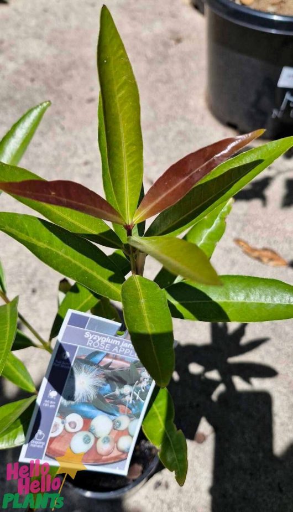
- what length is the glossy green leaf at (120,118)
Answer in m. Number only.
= 0.139
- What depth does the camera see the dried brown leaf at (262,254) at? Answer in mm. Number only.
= 906
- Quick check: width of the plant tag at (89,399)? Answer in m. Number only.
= 0.081
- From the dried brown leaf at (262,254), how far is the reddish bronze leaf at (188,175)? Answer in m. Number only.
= 0.461
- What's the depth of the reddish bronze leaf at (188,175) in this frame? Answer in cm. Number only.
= 46.2
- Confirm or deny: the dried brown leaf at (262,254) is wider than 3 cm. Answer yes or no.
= No
